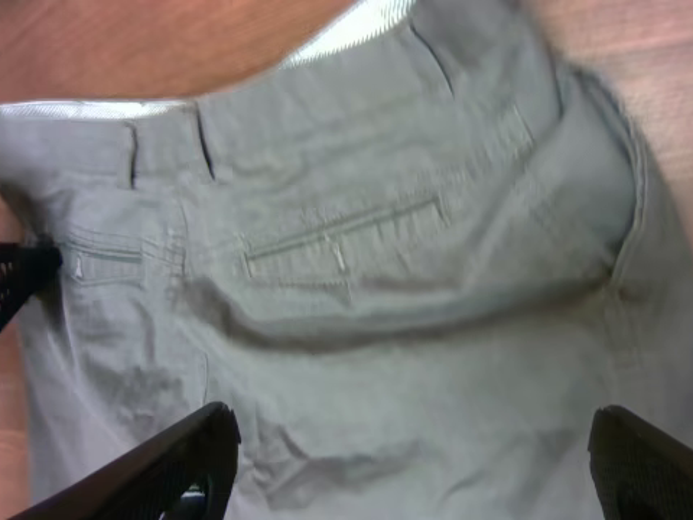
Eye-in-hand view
In which direction and by how much should the end effector translate sideways to align with the grey fabric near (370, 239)? In cm, please.
Left by 2.7cm.
the depth at the grey fabric? In cm, please.
Around 27.8cm.
